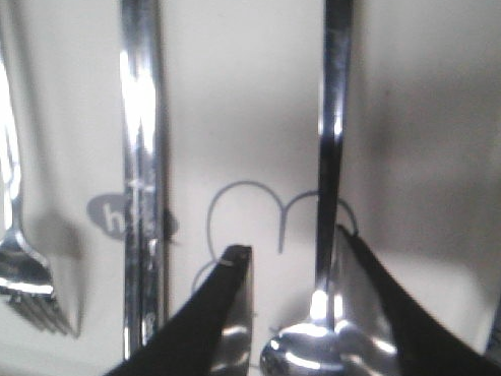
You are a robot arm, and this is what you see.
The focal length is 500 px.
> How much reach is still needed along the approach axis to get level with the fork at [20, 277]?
3.8 centimeters
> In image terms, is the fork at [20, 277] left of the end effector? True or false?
True
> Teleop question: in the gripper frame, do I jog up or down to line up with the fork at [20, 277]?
Down
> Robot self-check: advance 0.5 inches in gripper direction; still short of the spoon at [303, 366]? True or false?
True
